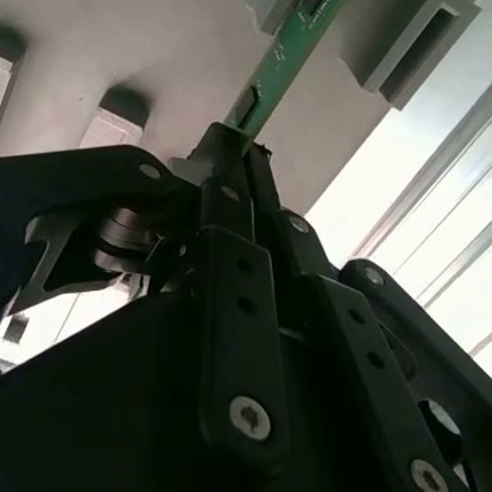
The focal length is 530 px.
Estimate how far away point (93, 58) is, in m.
0.181
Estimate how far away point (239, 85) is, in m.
0.183
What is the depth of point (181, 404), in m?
0.069
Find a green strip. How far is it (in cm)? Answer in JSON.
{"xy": [318, 4], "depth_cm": 14.5}
